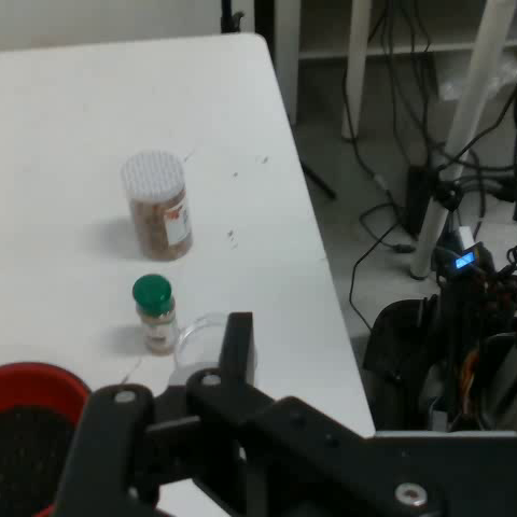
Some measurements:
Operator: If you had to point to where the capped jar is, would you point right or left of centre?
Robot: left
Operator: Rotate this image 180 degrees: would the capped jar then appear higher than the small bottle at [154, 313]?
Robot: no
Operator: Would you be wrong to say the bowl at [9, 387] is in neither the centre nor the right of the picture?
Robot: no
